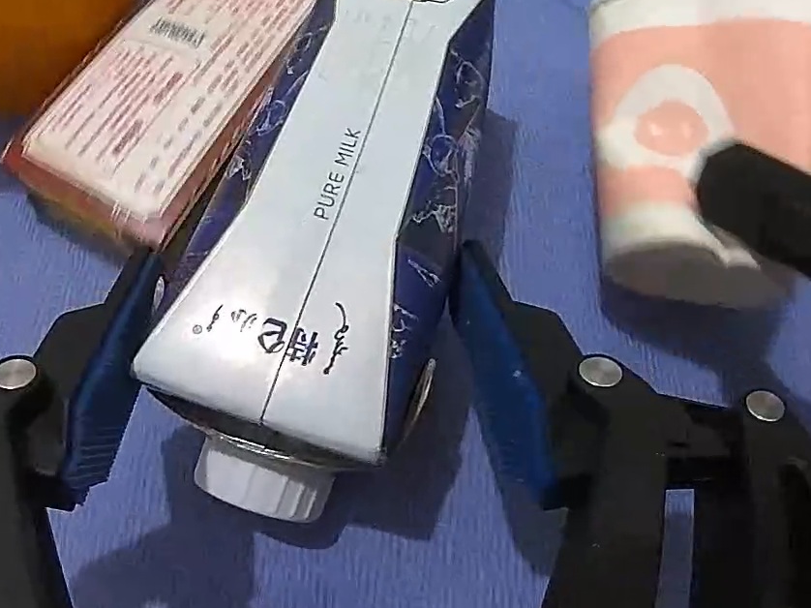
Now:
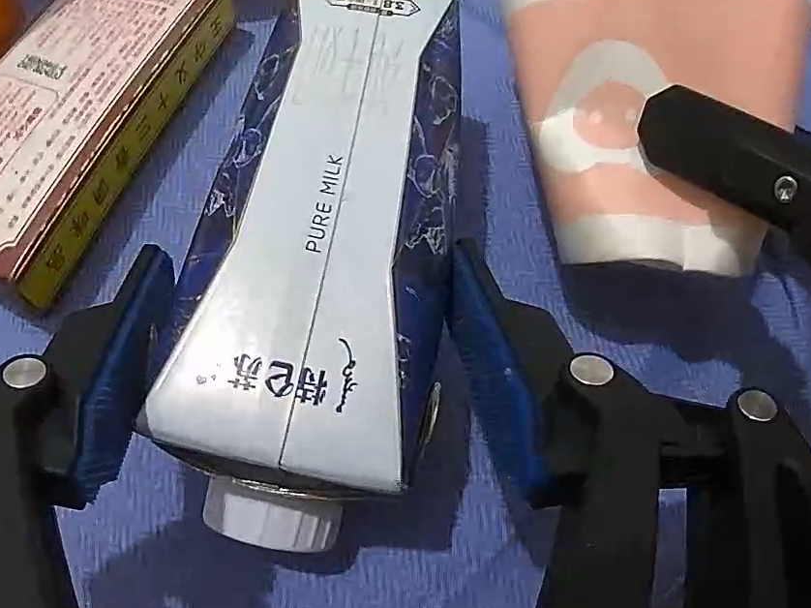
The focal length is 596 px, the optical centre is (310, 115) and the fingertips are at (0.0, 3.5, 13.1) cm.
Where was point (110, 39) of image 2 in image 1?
[250, 10]
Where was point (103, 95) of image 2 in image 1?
[249, 65]
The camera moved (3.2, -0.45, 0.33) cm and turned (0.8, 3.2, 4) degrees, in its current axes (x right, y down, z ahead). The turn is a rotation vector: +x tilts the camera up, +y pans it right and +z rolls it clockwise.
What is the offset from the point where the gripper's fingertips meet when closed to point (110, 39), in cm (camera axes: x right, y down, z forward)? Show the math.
Match in image 1: (250, 10)
Lens distortion: too large to triangulate
Estimated depth ≈ 18.0 cm
Right of the camera ≈ -6.3 cm
Down from the camera ≈ -2.4 cm
From the fingertips = (right, down, depth) − fingertips = (-6.3, -2.4, 18.0) − (0.0, 3.5, 13.1) = (-6.3, -5.9, 4.9) cm
Between the fingers? no
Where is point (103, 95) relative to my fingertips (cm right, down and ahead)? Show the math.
Match in image 1: (249, 65)
Lens distortion: too large to triangulate
Estimated depth ≈ 16.5 cm
Right of the camera ≈ -6.0 cm
Down from the camera ≈ -0.6 cm
From the fingertips = (right, down, depth) − fingertips = (-6.0, -0.6, 16.5) − (0.0, 3.5, 13.1) = (-6.0, -4.1, 3.4) cm
Between the fingers? no
